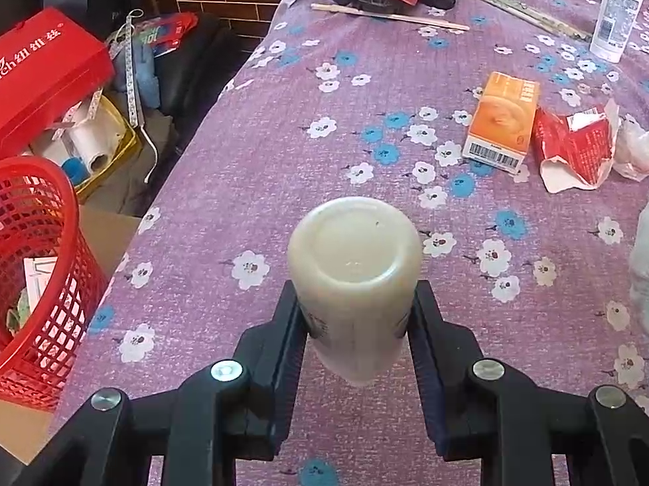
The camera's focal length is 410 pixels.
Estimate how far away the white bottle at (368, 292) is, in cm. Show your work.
True size: about 2.8 cm
Endpoints: (290, 274), (411, 303)
Size in the image = sqrt((411 - 290)^2 + (303 - 274)^2) = 124 px
Depth = focal length * true size / size in the image = 410 * 2.8 / 124 = 9.3 cm
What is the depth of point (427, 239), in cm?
25.4
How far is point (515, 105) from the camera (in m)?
0.31
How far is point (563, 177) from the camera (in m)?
0.28
